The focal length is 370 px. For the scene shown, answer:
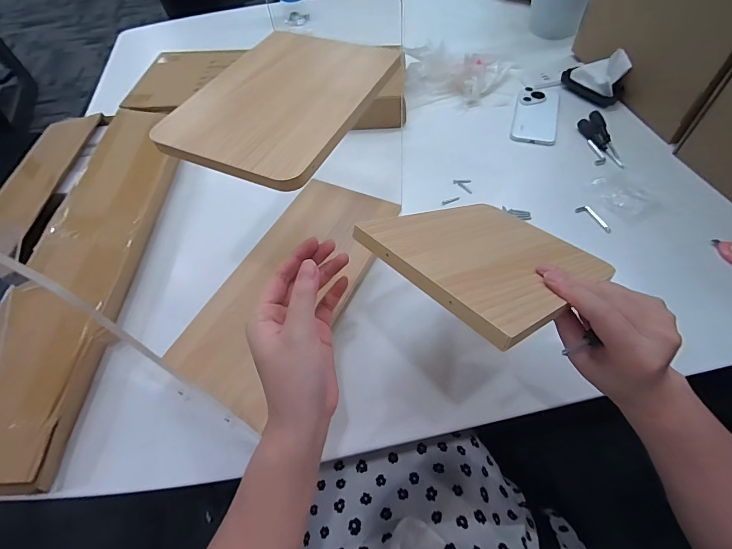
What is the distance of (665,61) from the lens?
618mm

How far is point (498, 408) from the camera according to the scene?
0.412m

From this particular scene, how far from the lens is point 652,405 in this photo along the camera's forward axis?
30.3cm

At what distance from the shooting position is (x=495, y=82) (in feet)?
2.505

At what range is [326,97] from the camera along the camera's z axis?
13.18 inches

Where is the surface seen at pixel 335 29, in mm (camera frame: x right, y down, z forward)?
(-85, -682, 1024)

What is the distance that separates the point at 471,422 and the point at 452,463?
0.182 metres

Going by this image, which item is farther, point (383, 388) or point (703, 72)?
point (703, 72)

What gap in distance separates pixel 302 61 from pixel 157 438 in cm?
42.3

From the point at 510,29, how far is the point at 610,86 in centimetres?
42.9

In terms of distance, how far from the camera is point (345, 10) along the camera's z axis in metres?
1.004

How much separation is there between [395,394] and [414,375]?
3.1 cm

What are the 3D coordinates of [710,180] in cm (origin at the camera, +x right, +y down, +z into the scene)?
(58.3, -16.0, 62.4)

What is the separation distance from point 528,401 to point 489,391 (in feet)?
0.136

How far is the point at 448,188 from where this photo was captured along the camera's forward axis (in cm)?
60.1

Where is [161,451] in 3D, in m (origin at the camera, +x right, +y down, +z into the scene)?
(-0.217, 0.188, 0.404)

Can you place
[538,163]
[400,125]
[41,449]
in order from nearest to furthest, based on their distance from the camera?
[41,449] → [538,163] → [400,125]

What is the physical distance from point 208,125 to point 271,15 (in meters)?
0.881

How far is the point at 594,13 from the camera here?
73.3 cm

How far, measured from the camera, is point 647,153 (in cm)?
63.9

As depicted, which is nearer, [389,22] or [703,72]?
[703,72]

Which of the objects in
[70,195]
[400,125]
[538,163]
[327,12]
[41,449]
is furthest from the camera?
[327,12]

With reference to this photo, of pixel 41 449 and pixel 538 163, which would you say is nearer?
pixel 41 449
